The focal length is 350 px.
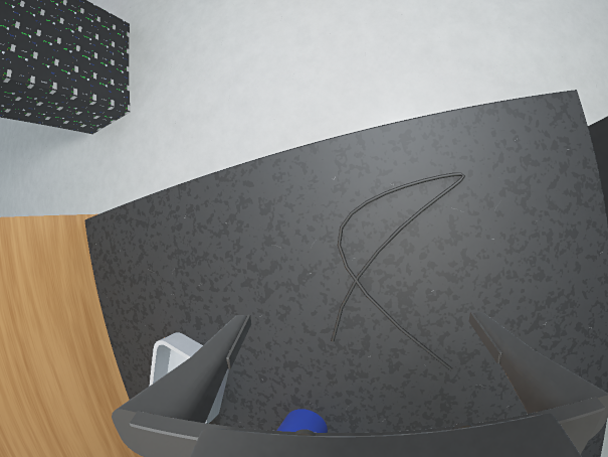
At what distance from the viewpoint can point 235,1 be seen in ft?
4.32

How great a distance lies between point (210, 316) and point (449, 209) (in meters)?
0.36

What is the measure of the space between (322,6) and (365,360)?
1317 millimetres

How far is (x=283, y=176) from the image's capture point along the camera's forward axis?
0.44 meters

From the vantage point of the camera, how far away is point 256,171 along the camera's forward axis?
453mm

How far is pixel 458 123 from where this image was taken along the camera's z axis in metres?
0.37

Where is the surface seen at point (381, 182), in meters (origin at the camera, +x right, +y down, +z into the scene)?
(0.092, -0.055, 0.402)

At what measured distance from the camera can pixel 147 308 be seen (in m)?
0.53

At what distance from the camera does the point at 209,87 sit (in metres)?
1.37

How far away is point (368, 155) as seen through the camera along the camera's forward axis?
1.331 ft

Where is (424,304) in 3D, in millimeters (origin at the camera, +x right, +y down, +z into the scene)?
(145, 92, 392)

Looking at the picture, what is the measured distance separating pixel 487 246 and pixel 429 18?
1.10 meters

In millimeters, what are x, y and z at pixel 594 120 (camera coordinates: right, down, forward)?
(1045, -398, 894)

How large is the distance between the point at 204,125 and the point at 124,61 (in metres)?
0.68

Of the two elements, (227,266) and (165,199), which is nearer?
(227,266)

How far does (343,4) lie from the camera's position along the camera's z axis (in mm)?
1168

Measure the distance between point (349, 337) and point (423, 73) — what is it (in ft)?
3.37

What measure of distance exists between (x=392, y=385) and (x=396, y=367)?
2.6 cm

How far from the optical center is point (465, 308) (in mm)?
376
